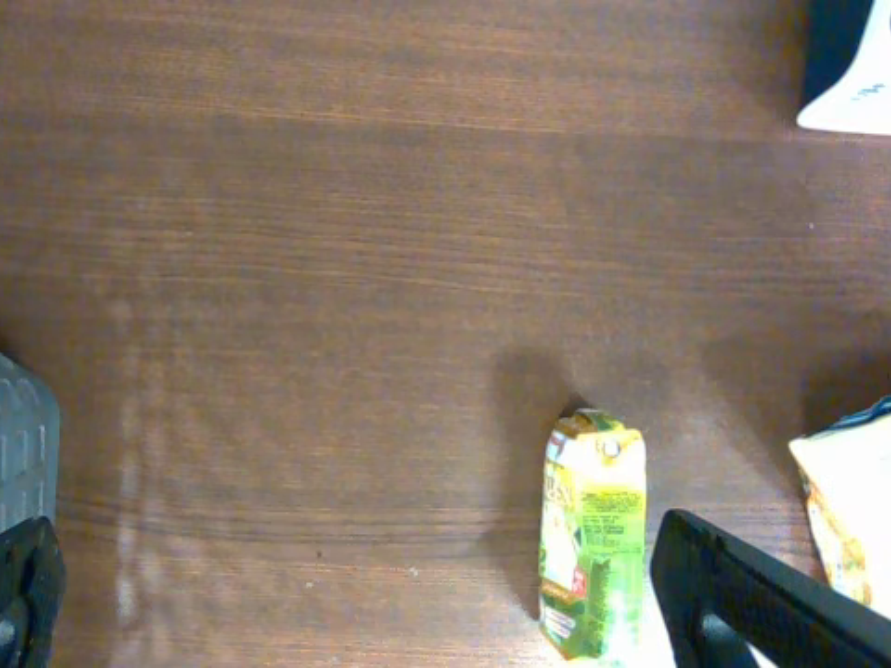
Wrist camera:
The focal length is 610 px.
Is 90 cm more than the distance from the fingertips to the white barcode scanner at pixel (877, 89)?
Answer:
Yes.
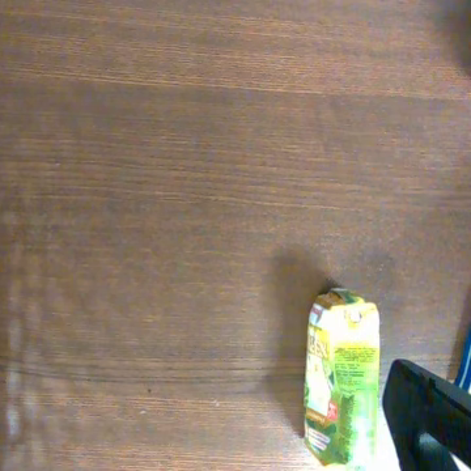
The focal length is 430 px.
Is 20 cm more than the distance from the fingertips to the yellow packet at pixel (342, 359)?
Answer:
No.
